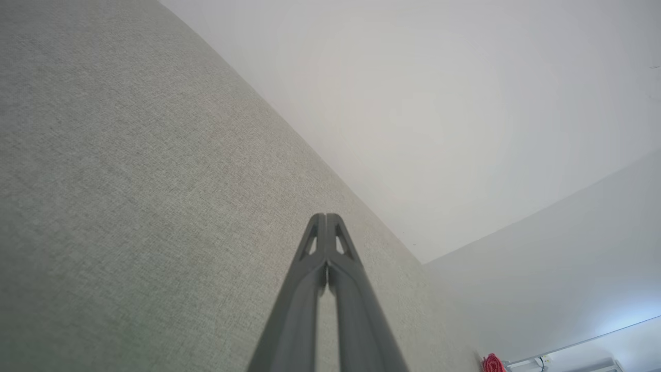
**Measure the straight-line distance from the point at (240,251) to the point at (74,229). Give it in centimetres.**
The distance is about 10.8 cm.

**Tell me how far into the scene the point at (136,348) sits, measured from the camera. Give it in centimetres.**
Looks like 13.6 cm.

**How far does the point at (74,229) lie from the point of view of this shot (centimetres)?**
14.2 cm from the camera.

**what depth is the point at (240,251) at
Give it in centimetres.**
Estimated at 21.1 cm.

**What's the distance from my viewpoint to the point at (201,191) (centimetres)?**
Looks like 21.8 cm.

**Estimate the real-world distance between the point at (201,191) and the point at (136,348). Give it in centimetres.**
Approximately 11.8 cm.

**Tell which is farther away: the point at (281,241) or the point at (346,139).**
The point at (346,139), by depth.

